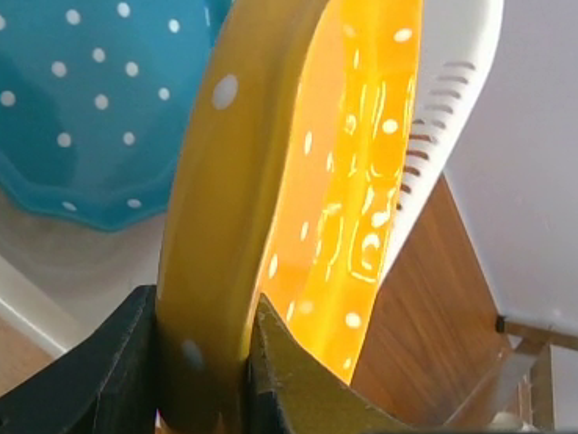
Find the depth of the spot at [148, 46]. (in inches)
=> 13.6 inches.
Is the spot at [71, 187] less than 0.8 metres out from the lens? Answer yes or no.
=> Yes.
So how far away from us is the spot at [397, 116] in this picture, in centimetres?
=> 24.4 centimetres.
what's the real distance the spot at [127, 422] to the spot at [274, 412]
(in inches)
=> 1.1 inches.
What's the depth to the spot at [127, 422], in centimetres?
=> 9.4 centimetres.
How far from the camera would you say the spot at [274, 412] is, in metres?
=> 0.079 metres.
